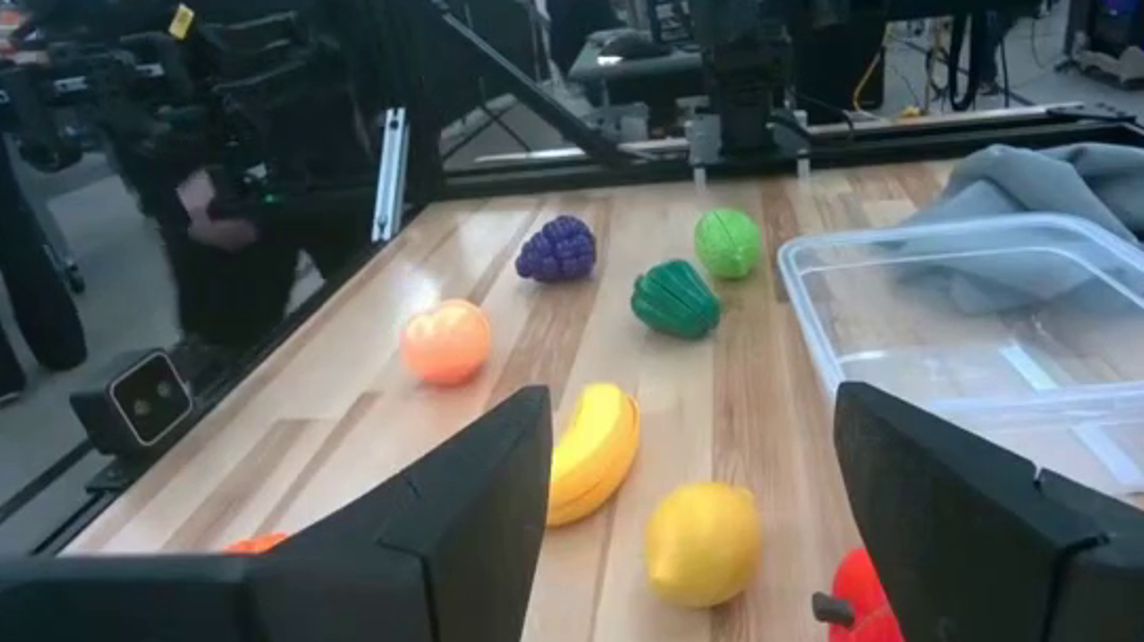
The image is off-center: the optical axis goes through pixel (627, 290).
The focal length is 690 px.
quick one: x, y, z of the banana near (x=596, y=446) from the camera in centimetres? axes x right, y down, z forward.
(-1.6, 7.0, 31.3)
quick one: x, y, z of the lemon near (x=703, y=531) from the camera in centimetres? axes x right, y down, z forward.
(2.7, 8.7, 25.0)
